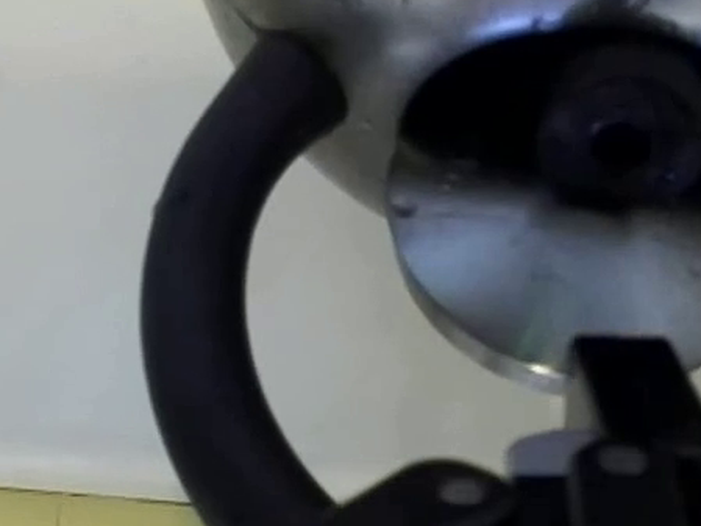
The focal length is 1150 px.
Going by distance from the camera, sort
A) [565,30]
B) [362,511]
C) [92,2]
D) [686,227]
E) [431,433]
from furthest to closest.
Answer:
1. [92,2]
2. [431,433]
3. [686,227]
4. [565,30]
5. [362,511]

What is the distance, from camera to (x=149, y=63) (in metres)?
0.40

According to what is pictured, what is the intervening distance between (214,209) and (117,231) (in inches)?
9.51

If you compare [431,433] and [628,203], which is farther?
[431,433]

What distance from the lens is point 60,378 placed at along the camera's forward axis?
374 millimetres

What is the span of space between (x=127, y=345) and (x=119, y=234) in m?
0.04

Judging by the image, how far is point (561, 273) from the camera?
172 mm

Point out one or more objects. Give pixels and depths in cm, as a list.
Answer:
- kettle lid (555, 278): 17.1 cm

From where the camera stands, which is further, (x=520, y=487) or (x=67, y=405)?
(x=67, y=405)

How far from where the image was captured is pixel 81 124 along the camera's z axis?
0.41m

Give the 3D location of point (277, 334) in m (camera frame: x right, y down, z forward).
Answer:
(-0.023, 0.023, 0.370)

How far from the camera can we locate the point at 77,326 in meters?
0.38

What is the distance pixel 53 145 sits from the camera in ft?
1.33

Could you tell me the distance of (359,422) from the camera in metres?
0.35

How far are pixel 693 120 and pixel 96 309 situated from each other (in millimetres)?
262

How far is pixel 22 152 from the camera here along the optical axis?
40.5cm

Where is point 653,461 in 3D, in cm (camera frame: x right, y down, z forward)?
(3.4, 2.2, 12.5)

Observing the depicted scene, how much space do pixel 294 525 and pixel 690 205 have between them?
8.1 centimetres
